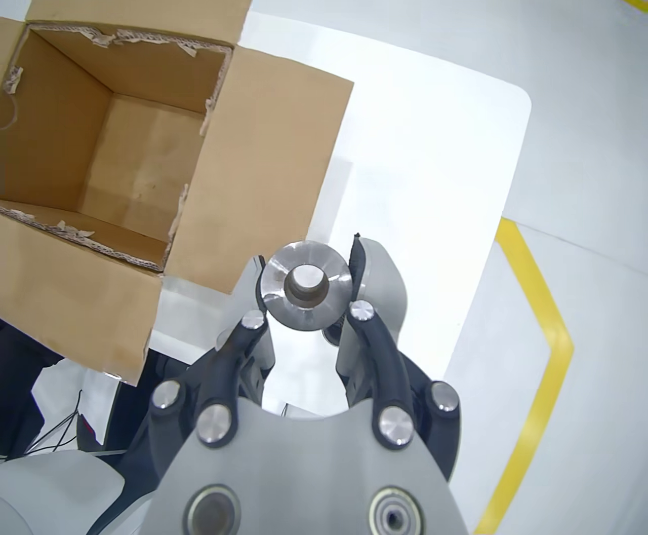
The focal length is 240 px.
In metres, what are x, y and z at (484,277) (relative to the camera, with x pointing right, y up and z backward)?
(0.652, -0.082, -0.902)

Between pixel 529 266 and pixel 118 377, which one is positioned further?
pixel 529 266

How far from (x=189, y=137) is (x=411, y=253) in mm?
398

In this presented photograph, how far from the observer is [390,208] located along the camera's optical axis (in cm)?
37.0

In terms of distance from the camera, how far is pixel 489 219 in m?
0.359

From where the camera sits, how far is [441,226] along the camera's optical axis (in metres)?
0.364

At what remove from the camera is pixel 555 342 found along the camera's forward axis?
2.833 feet

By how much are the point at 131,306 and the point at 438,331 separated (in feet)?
1.305

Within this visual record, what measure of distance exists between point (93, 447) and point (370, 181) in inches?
40.65

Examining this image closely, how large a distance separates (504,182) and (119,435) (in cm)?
111.4

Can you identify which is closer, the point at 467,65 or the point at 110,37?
the point at 110,37

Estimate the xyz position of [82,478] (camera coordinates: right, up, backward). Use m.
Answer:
(-0.404, -0.387, -0.363)

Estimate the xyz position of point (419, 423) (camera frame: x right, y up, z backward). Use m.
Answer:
(0.031, -0.050, -0.069)

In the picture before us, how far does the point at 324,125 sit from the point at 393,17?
1.298 meters

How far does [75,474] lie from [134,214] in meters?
0.466

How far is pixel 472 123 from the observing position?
0.362 metres

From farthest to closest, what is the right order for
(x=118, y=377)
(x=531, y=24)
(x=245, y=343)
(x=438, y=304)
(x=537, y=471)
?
(x=531, y=24), (x=537, y=471), (x=438, y=304), (x=118, y=377), (x=245, y=343)

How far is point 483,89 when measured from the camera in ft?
1.183

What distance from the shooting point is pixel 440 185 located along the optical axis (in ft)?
1.195

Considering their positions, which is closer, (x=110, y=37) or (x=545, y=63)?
(x=110, y=37)

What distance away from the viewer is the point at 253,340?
84mm

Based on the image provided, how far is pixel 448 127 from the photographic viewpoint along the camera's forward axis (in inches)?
14.34

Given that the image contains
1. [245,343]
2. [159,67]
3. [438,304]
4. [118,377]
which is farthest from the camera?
[438,304]
